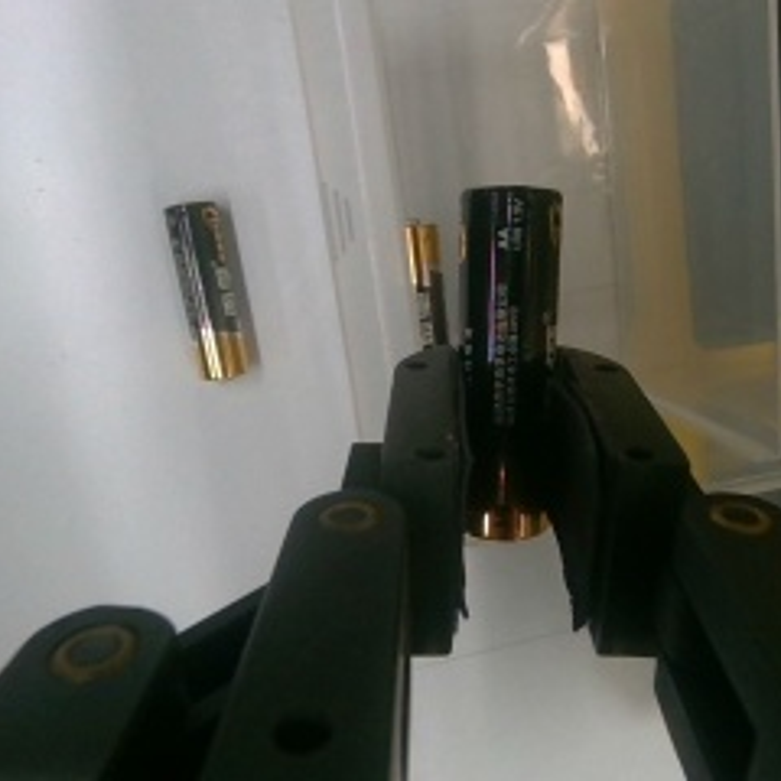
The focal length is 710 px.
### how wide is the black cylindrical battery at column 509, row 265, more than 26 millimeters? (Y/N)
N

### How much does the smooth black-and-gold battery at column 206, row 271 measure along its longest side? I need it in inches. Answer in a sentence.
Physically, the smooth black-and-gold battery at column 206, row 271 is about 2 inches in length.

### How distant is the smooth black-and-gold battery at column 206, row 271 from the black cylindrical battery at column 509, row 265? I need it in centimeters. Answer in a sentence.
The estimated distance from the smooth black-and-gold battery at column 206, row 271 to the black cylindrical battery at column 509, row 265 is 12 centimeters.

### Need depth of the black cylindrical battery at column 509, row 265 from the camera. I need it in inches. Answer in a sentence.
From the lens, the black cylindrical battery at column 509, row 265 is about 4 inches away.

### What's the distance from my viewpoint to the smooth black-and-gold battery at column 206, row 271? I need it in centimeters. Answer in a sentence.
The smooth black-and-gold battery at column 206, row 271 is at a depth of 19 centimeters.

